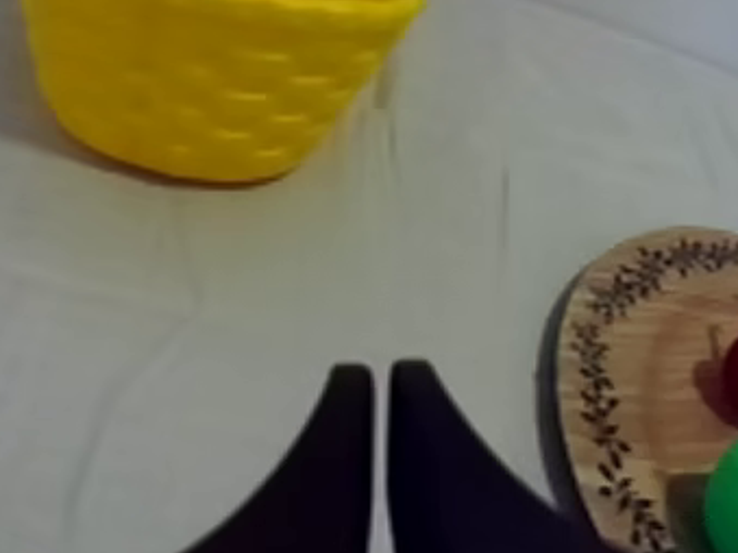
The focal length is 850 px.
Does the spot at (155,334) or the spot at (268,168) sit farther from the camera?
The spot at (268,168).
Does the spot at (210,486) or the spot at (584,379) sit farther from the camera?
The spot at (584,379).
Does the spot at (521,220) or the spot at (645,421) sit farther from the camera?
The spot at (521,220).
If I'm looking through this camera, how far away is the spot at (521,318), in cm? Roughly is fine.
42 cm.
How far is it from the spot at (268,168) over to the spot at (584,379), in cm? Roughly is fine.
18 cm.
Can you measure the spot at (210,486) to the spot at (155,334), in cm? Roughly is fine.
8 cm.
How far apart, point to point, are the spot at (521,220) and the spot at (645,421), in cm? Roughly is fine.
14 cm.
